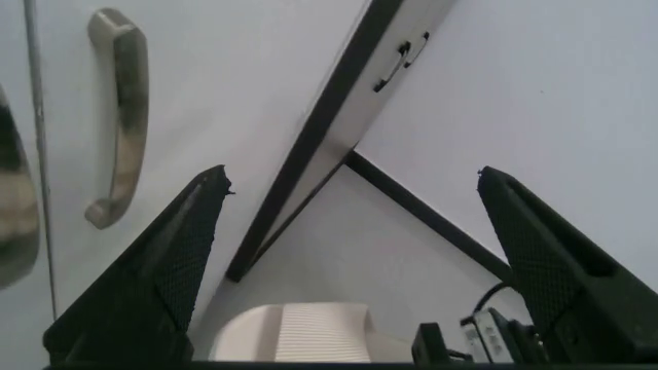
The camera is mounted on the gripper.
1. Tell me how far into the scene the spot at (483, 138) sits, measured from the camera.
[1] 964 millimeters
[2] 455 millimeters
[1]
2. Can you tell how far the spot at (467, 117) is from the camera?
[1] 948 millimeters
[2] 1614 millimeters
[3] 4678 millimeters
[4] 2748 millimeters
[1]
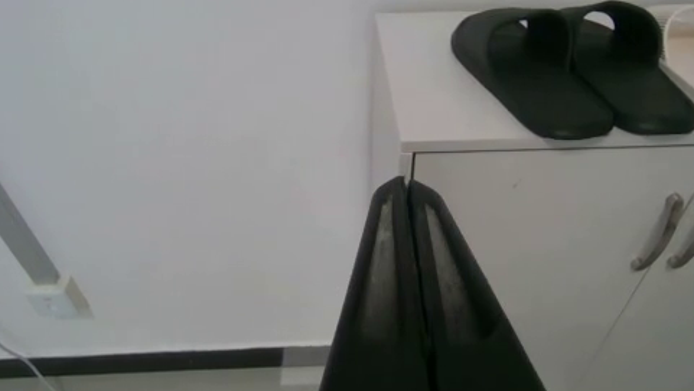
3. Tell me how far into the scene the spot at (318, 114) sits, measured from the camera.
[1] 194 millimeters
[2] 329 millimeters
[3] 114 millimeters
[4] 560 millimeters
[4]
4. Can you tell how far the spot at (160, 349) is from the camera?
[1] 416 millimeters
[2] 831 millimeters
[2]
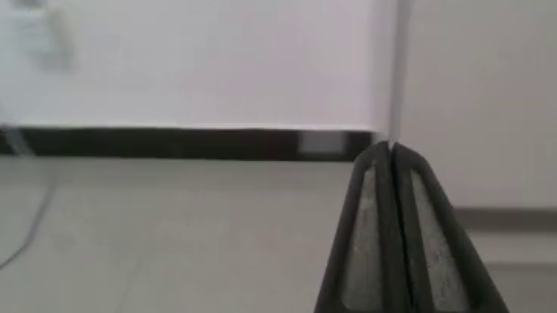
5. Tell me how far into the scene the spot at (303, 152) sits, measured from the camera.
[1] 3378 millimeters
[2] 834 millimeters
[3] 1678 millimeters
[4] 6800 millimeters
[2]
6. Can you tell how far the spot at (139, 91) is from the camera?
[1] 1223 millimeters
[2] 1853 millimeters
[3] 807 millimeters
[3]
